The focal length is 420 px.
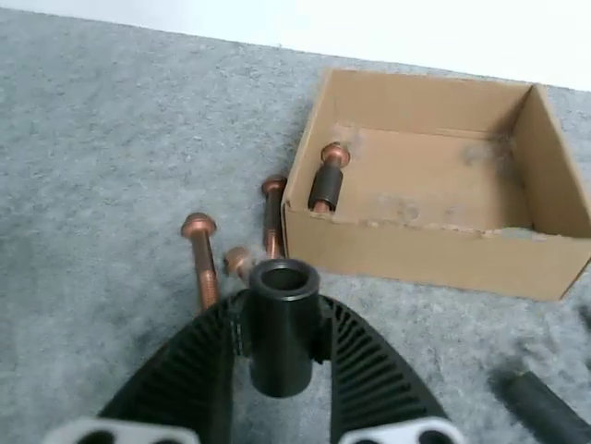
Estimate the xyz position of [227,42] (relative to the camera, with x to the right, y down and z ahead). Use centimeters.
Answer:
(-9.1, -20.7, 48.0)

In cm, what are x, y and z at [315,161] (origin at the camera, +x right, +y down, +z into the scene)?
(0.5, -4.1, 28.0)

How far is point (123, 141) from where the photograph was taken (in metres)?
0.337

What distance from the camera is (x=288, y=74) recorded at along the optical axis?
16.83 inches

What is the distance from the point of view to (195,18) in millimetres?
483

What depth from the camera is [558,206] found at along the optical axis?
0.248 m

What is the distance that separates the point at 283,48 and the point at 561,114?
29.0cm

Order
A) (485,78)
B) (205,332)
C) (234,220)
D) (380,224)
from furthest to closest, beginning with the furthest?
(485,78) > (234,220) > (380,224) > (205,332)

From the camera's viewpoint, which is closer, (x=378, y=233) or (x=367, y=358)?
(x=367, y=358)

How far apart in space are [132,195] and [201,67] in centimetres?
20.2

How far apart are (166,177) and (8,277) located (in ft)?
0.379

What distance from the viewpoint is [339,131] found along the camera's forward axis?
13.50 inches

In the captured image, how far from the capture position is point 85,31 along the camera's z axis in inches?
19.37

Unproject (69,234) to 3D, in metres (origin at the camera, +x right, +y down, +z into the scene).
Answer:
(-0.149, 0.008, 0.263)

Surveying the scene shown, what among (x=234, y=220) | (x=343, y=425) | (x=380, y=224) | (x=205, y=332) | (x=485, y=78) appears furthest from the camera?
(x=485, y=78)

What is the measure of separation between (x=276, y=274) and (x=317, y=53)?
15.73 inches

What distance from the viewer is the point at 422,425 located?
76 mm

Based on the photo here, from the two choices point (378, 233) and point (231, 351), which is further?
point (378, 233)

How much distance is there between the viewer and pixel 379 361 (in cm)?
9.7

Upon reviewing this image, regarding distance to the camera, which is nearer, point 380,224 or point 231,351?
point 231,351

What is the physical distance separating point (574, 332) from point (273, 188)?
0.194 metres

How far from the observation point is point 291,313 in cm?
10.8

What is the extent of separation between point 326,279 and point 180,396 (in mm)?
164
